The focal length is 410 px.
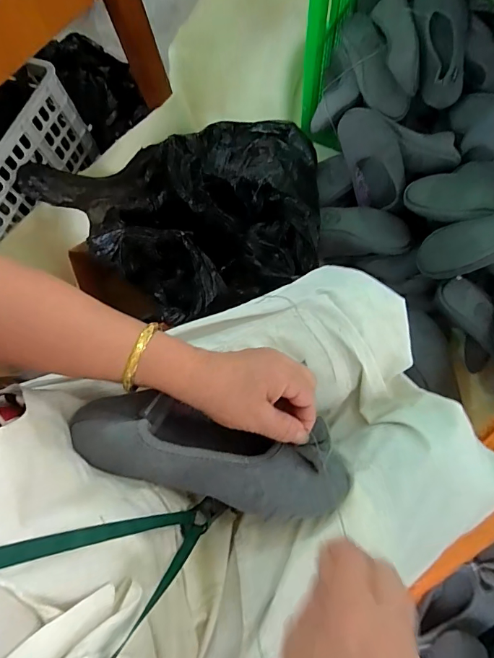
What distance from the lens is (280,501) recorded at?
0.35 m

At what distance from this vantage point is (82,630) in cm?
23.0

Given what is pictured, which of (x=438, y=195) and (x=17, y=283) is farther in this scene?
(x=438, y=195)

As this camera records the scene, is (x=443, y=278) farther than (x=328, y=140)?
No

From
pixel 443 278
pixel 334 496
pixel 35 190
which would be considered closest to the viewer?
pixel 334 496

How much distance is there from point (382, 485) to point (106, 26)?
116.2cm

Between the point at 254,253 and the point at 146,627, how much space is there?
53.4 cm

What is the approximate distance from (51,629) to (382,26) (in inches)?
37.83

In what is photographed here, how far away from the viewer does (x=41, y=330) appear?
1.025 feet

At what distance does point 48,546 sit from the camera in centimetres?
22.7

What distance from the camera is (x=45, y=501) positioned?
240 millimetres

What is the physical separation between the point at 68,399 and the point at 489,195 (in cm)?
71.3

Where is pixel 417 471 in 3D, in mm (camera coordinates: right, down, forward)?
(157, 128, 377)

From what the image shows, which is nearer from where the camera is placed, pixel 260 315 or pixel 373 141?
pixel 260 315

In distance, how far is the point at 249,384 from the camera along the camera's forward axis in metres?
0.33

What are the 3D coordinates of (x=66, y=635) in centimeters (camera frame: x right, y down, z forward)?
(-8.8, 15.0, 22.1)

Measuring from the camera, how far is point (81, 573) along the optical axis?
24.3cm

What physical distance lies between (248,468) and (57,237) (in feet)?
2.00

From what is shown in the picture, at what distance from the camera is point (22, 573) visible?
0.696 feet

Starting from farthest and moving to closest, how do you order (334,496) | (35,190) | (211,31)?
(211,31) > (35,190) > (334,496)

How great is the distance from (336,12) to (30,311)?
82.1 centimetres

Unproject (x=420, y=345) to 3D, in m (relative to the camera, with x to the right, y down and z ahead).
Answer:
(0.334, 0.030, 0.773)

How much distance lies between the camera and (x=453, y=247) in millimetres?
673
